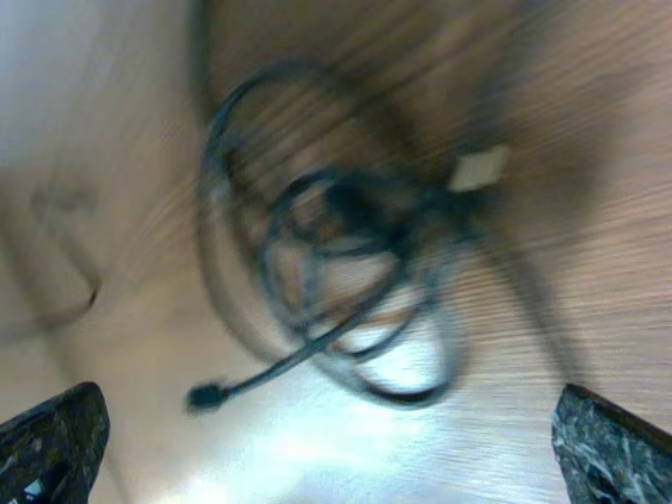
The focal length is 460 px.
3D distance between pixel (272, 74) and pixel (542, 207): 136 millimeters
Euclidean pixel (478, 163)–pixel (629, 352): 78 millimeters
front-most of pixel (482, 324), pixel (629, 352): pixel (629, 352)
